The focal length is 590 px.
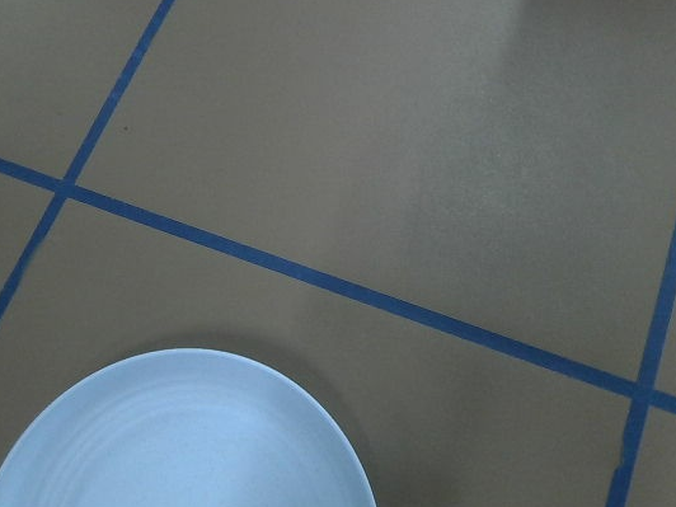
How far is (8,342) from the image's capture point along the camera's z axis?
385mm

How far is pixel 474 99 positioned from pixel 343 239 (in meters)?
0.135

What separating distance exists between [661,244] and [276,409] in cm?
26.0

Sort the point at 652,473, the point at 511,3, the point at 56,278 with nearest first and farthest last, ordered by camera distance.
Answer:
1. the point at 652,473
2. the point at 56,278
3. the point at 511,3

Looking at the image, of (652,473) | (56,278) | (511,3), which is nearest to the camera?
(652,473)

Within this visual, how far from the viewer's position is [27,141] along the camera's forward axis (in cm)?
42.5

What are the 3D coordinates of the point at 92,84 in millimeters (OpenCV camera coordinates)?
(-182, -125, 434)

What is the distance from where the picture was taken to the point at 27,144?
424 millimetres

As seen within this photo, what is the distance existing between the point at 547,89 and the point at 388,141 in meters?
0.116

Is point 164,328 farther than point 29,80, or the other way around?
point 29,80

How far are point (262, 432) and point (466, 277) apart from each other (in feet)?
0.519

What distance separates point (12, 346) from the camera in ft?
1.261

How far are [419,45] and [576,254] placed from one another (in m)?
0.184

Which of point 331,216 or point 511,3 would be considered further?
point 511,3

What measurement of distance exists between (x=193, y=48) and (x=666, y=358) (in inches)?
15.03

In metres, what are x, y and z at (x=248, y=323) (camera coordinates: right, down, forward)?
(-0.058, 0.045, 0.378)

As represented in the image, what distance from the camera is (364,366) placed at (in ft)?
1.200

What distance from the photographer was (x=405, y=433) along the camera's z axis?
1.159 feet

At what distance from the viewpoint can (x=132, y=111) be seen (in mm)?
425

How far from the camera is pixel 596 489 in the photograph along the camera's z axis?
33.6cm

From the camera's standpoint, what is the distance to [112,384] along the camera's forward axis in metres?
0.355

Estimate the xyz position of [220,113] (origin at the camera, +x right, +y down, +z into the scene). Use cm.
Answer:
(-8.4, -10.0, 41.9)

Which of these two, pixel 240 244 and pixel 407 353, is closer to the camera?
pixel 407 353
